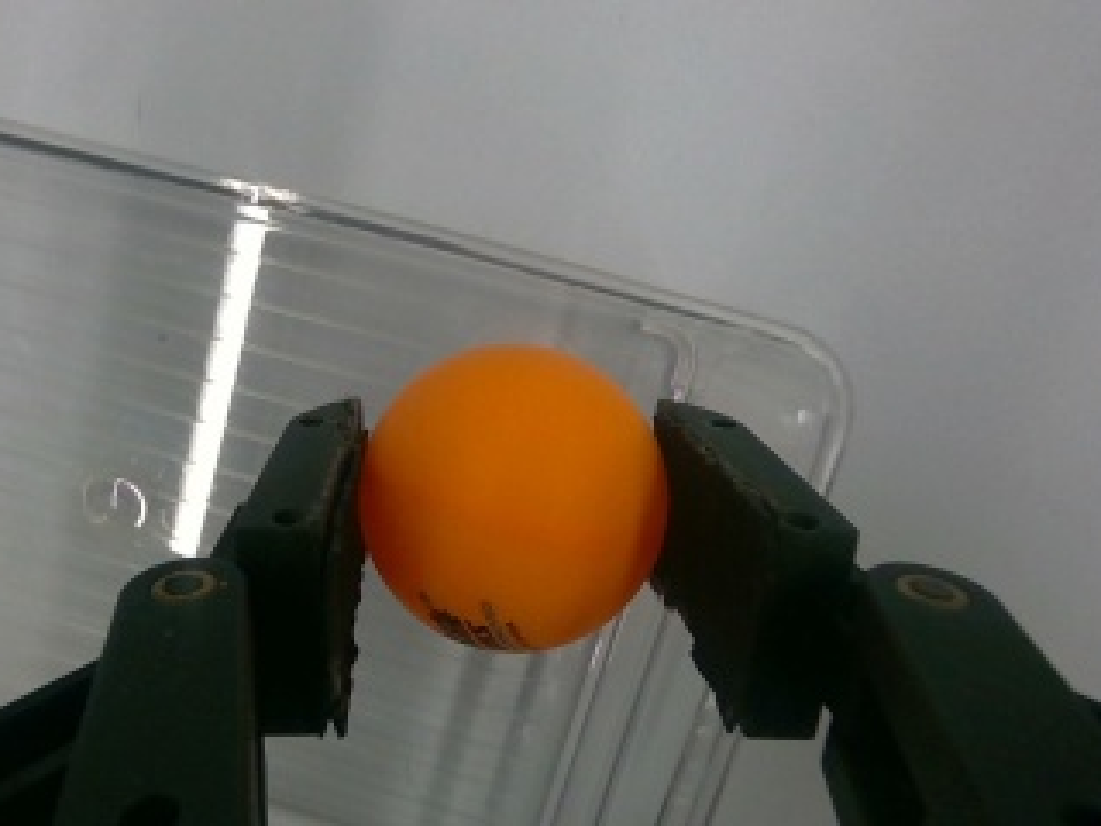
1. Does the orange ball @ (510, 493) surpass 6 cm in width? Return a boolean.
false
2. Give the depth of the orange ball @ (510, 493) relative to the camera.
7.6 cm
